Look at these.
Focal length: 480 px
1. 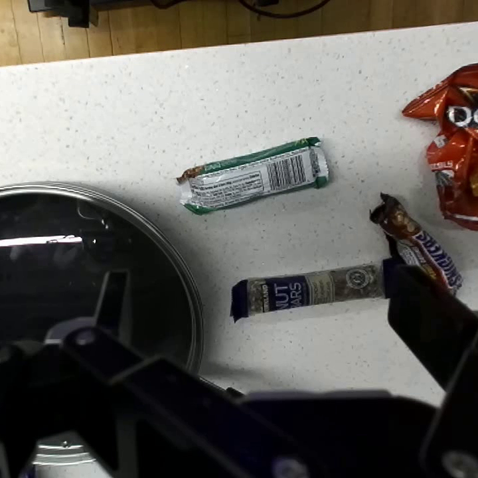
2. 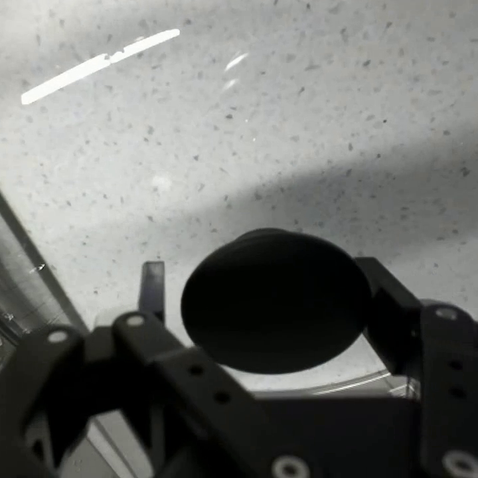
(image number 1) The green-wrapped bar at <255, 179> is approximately 4.0 cm in width.
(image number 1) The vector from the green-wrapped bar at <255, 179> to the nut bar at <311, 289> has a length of 12.3 cm.
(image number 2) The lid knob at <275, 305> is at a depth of 15.1 cm.
